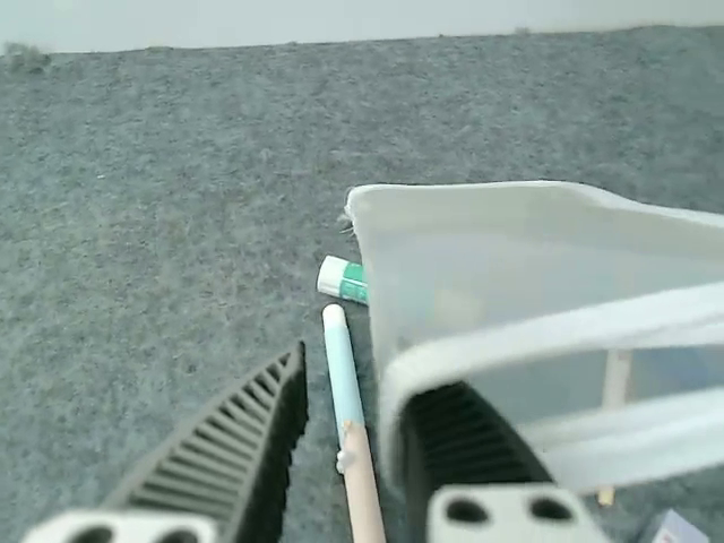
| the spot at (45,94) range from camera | 0.35 m |
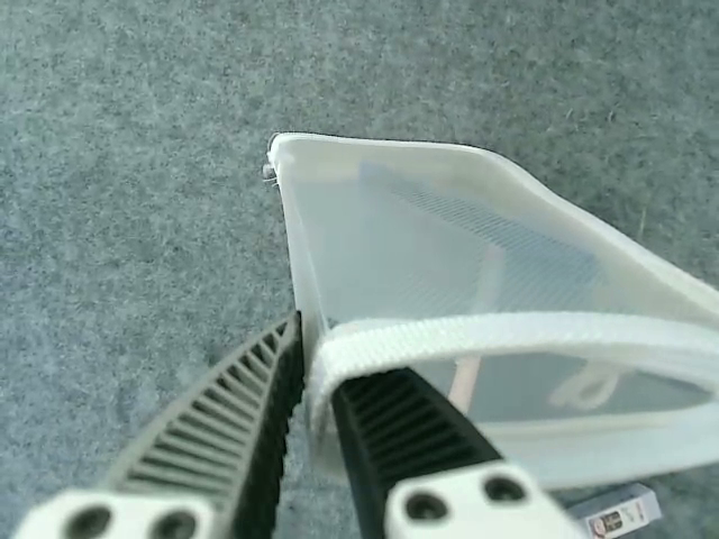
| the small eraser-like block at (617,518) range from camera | 0.27 m |
